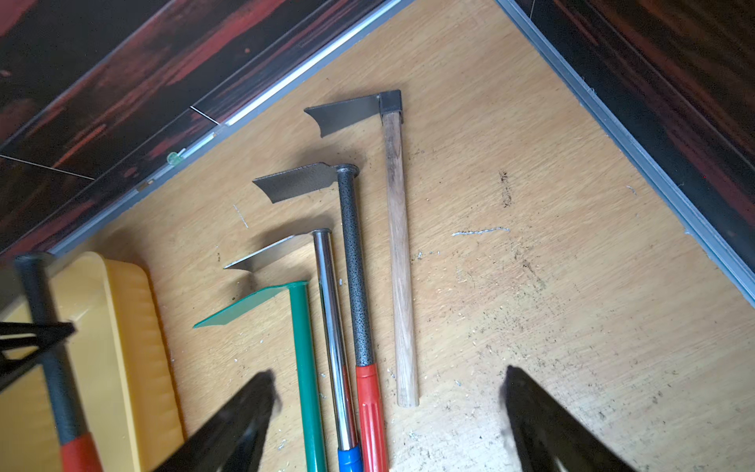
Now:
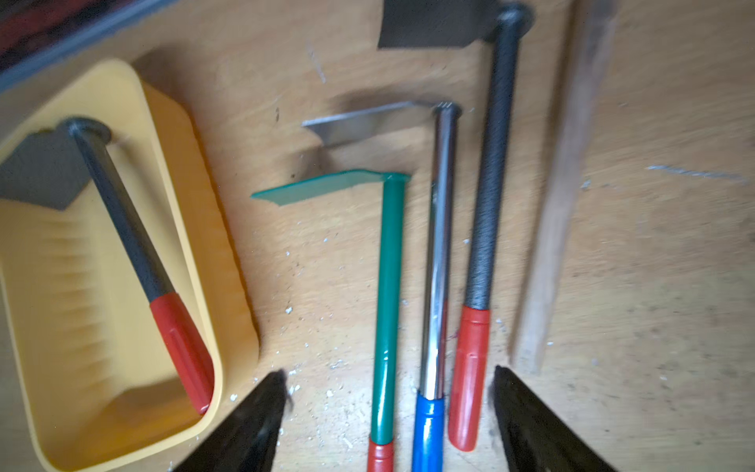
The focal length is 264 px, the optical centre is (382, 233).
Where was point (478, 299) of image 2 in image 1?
[361, 358]
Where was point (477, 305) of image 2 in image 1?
[361, 362]
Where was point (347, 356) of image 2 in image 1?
[289, 434]
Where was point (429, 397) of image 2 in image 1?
[346, 448]
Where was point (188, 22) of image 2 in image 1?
[154, 208]
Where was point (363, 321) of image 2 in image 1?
[297, 400]
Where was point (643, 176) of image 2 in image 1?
[450, 241]
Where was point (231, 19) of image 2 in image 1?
[182, 200]
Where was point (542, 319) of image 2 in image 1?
[408, 360]
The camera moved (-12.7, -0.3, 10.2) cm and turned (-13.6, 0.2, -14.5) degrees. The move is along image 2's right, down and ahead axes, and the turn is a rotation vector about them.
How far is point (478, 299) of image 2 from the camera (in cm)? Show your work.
In image 1: (361, 358)
Lens distortion: small, but non-square pixels can throw off triangulation
Depth by eye ≈ 22.3 cm
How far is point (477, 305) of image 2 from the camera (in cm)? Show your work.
In image 1: (361, 362)
Lens distortion: small, but non-square pixels can throw off triangulation
Depth by eye ≈ 22.3 cm
